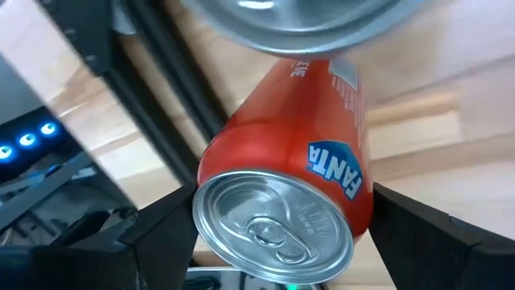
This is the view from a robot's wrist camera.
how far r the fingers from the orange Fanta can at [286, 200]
3.2 centimeters
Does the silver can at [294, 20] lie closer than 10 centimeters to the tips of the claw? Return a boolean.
true
